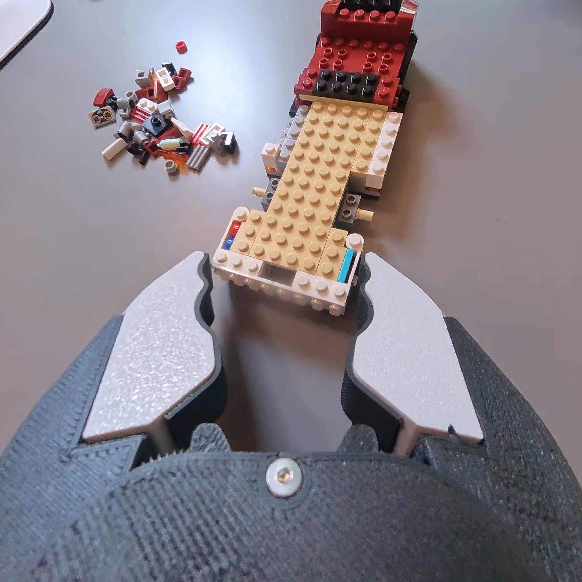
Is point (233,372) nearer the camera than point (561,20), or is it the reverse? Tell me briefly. Point (233,372) is the nearer one.
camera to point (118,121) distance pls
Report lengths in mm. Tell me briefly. Around 198 mm.
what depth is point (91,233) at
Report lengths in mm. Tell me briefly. I'd say 174 mm.
